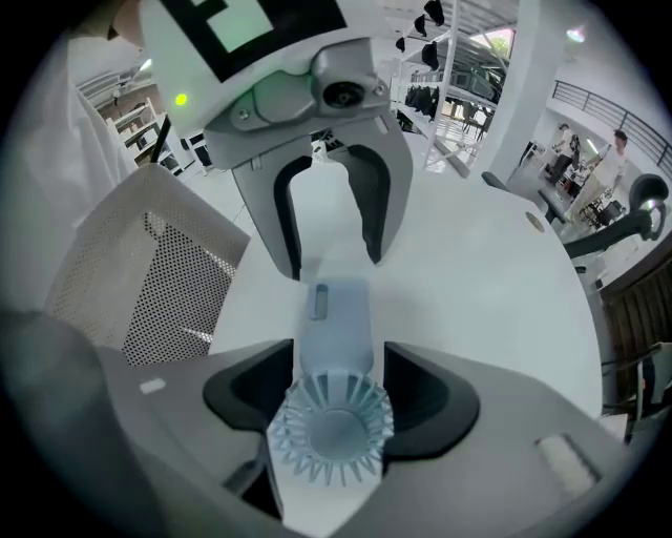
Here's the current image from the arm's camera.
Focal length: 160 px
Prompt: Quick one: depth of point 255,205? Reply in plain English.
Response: Close to 9 centimetres.

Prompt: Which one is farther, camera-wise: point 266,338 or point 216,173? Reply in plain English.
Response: Point 216,173, by depth.

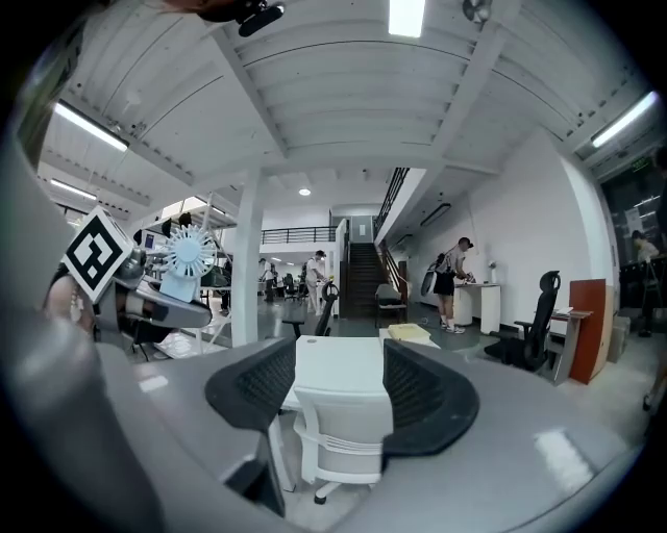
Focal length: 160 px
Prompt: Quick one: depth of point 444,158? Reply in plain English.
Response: Close to 163 centimetres.

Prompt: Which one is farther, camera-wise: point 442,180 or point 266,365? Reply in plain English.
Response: Point 442,180, by depth.

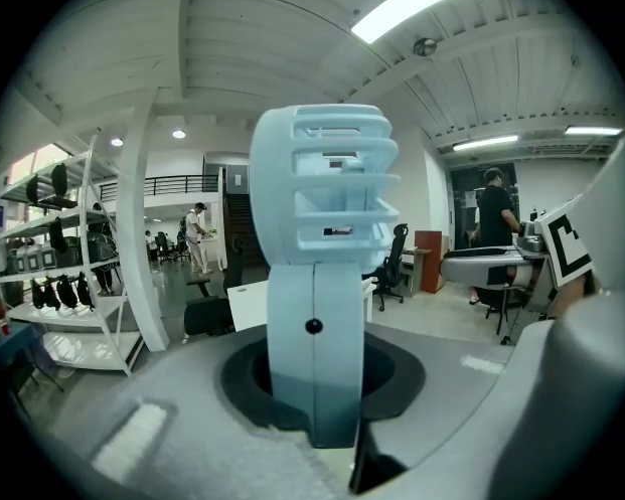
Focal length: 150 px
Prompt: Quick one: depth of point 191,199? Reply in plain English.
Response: Close to 508 centimetres.

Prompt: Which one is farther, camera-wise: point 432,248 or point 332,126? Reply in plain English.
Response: Point 432,248, by depth.

